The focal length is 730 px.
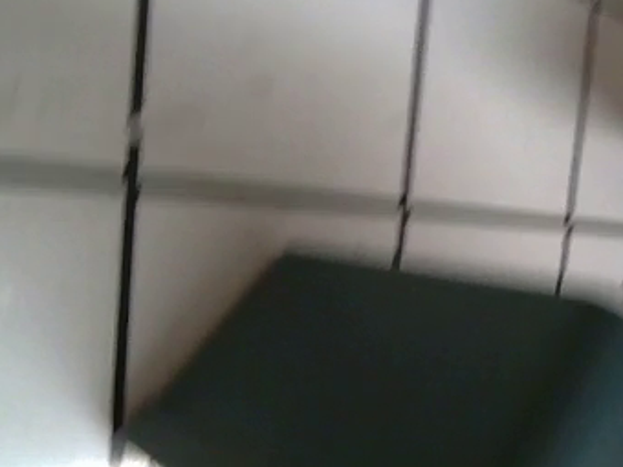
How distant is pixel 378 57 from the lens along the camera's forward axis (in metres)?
0.248

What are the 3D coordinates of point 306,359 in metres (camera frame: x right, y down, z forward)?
(-0.001, 0.031, 0.179)

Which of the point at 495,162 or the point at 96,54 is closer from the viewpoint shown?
the point at 96,54

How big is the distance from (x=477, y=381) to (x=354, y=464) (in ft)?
0.097

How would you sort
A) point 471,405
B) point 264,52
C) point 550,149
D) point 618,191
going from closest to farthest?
point 471,405 < point 264,52 < point 550,149 < point 618,191

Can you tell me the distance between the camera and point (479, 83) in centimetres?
27.6

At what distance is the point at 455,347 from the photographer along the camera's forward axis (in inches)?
5.92

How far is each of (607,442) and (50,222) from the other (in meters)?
0.143

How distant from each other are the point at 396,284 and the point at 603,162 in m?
0.194

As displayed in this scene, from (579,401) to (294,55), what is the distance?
14.4 centimetres

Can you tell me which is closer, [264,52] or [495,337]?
[495,337]

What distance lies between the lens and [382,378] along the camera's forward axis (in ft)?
0.516

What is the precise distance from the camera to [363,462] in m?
0.141

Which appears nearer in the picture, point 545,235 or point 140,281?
point 140,281

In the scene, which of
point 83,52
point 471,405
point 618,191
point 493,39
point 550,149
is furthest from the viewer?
point 618,191

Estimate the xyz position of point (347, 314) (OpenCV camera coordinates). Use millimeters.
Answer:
(9, 21, 184)

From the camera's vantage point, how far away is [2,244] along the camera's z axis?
7.34 inches

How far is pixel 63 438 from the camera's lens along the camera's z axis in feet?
0.652

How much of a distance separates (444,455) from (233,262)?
0.109 m

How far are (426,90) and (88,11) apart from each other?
0.388 ft

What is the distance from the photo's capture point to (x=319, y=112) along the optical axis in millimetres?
236

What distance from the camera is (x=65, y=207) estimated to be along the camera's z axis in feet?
0.637

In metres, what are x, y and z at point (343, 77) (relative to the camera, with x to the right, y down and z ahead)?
(0.011, -0.050, 0.240)
